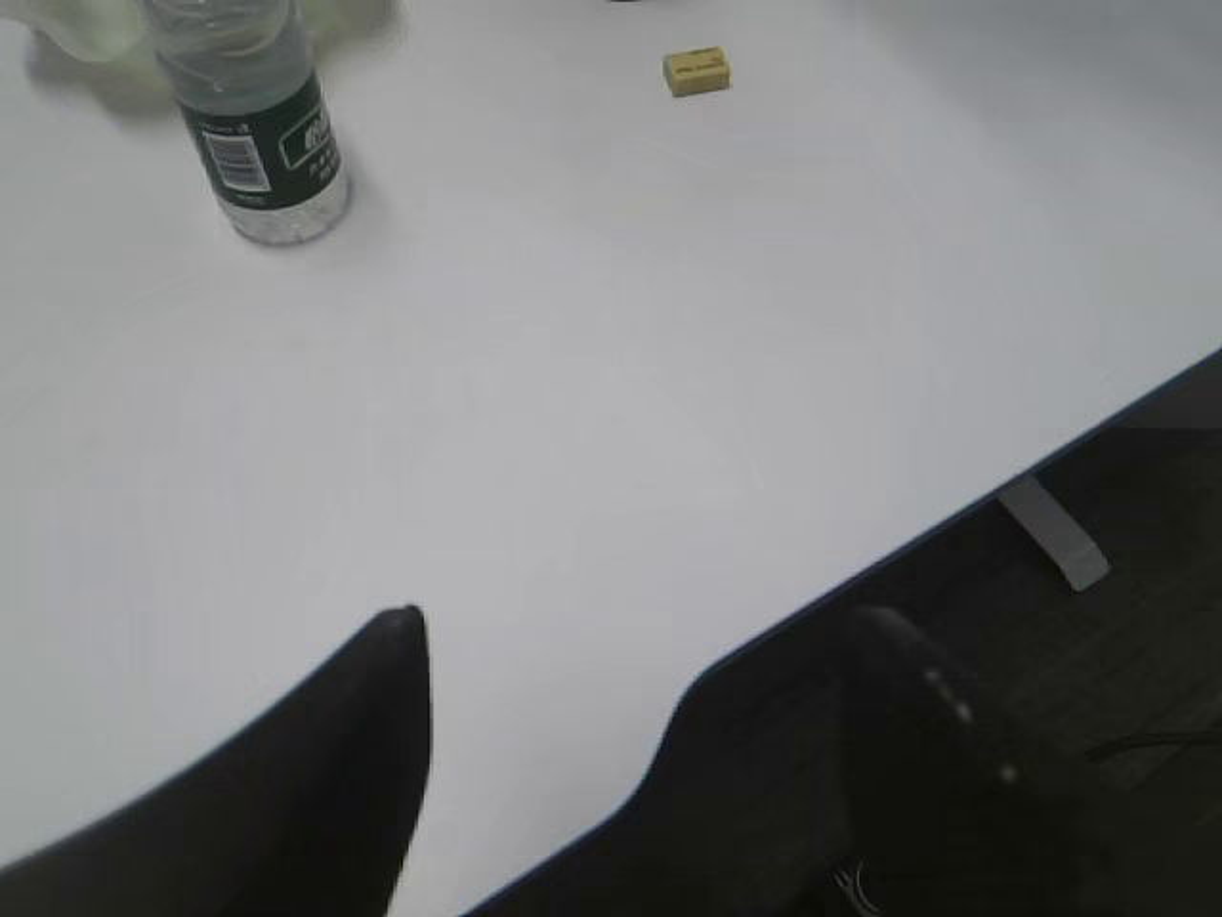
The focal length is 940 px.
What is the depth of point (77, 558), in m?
0.349
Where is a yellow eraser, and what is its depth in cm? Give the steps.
Pixel: (694, 71)
Opposite edges: (667, 77), (727, 66)
Apparent size = sqrt((727 - 667)^2 + (77 - 66)^2) = 61 px
True size ≈ 3.3 cm
Depth = focal length * true size / apparent size = 940 * 3.3 / 61 = 50.9 cm
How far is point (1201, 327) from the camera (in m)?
0.421
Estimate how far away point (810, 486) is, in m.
0.373
